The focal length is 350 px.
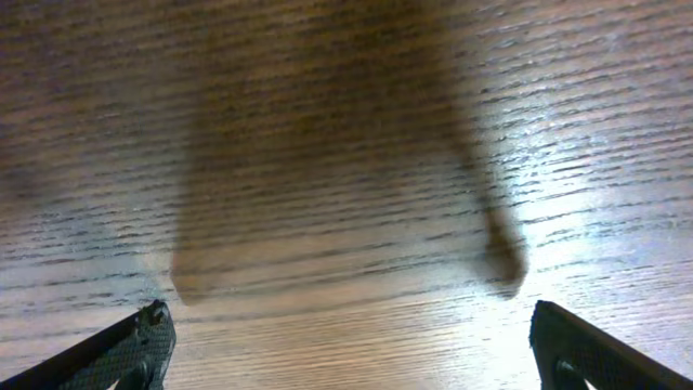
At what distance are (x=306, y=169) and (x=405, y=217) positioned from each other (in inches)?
1.06

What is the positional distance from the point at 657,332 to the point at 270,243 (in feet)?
0.41

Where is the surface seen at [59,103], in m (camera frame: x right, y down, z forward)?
(-0.058, -0.018, 0.071)

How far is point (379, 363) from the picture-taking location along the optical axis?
0.12 m

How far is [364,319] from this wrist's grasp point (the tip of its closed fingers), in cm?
1.3

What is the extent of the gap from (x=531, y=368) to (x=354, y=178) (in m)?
0.10

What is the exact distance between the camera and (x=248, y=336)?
109 mm

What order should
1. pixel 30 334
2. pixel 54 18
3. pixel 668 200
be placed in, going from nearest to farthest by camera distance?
1. pixel 54 18
2. pixel 668 200
3. pixel 30 334

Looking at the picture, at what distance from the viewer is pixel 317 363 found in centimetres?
11.7

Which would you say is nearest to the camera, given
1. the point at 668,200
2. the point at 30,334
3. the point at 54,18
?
the point at 54,18

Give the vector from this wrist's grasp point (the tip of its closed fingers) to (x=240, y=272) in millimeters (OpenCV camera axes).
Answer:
(-28, -13, 0)

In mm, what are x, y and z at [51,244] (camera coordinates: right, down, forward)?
(-75, 13, 89)

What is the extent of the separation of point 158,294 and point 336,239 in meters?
0.05

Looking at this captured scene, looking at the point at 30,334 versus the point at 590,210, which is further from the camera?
the point at 30,334

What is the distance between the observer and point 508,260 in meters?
0.10

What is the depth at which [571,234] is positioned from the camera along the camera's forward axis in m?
0.09

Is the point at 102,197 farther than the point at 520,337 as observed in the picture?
No

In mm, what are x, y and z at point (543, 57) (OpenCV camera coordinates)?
(39, -26, 68)

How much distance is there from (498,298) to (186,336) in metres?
0.10

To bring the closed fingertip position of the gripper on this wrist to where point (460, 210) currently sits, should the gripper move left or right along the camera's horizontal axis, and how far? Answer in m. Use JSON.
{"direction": "right", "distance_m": 0.029}

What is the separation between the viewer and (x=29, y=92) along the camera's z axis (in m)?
0.07

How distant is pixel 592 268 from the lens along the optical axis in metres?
0.10

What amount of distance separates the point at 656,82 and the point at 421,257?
6.3cm

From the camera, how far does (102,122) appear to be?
0.240 feet

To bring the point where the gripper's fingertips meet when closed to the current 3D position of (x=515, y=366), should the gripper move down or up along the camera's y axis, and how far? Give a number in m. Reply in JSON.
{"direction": "down", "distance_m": 0.025}

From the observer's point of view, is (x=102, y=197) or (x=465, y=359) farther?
(x=465, y=359)

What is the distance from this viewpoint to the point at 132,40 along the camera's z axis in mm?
65
